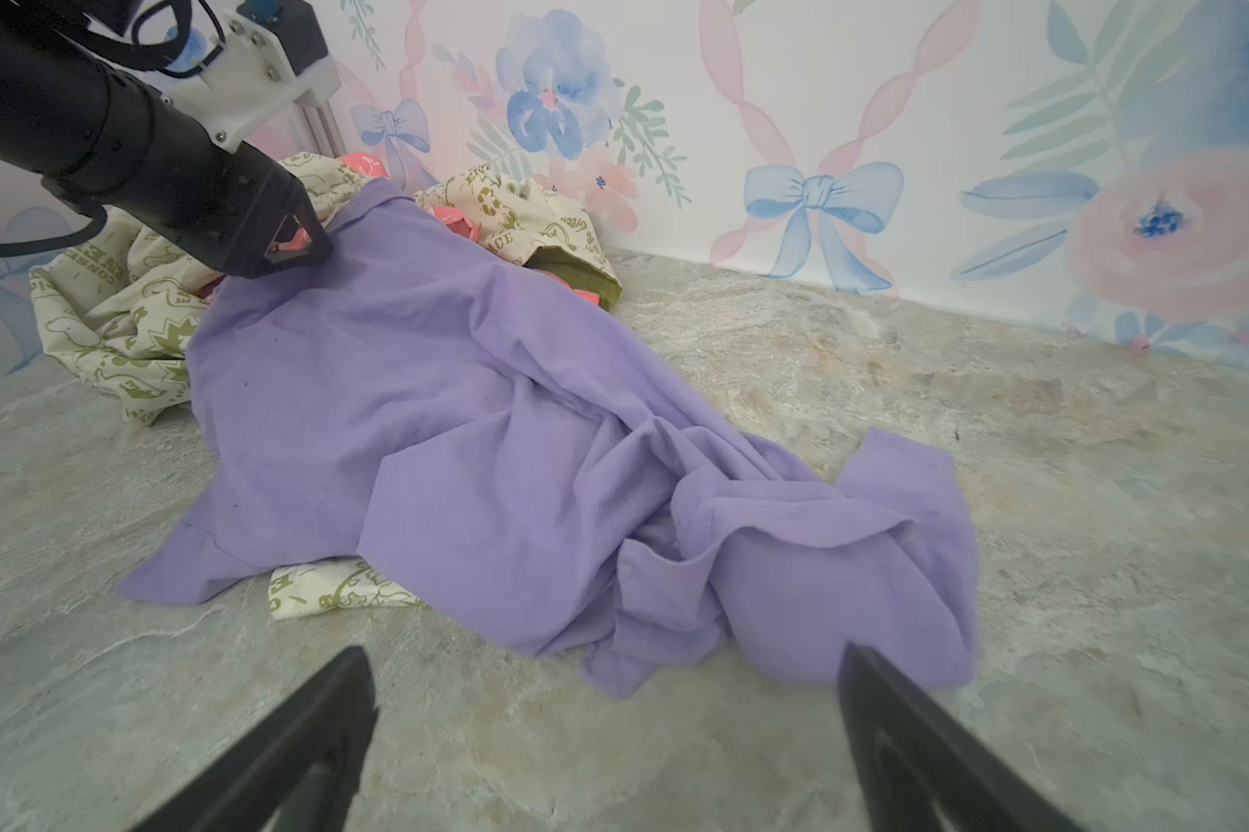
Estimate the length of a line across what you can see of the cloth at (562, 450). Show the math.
True size ≈ 49.3 cm
Endpoints: (192, 375), (972, 534)
Apparent size = √((972 - 192)² + (534 - 375)²) = 796 px
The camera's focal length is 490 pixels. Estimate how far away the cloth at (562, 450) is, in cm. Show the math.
Distance = focal length · true size / apparent size = 490 · 49.3 / 796 = 30.3 cm
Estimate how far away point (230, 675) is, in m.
0.263
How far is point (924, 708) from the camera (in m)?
0.073
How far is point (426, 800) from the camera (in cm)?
22.0
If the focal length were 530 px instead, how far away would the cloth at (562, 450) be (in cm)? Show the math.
Distance = focal length · true size / apparent size = 530 · 49.3 / 796 = 32.8 cm
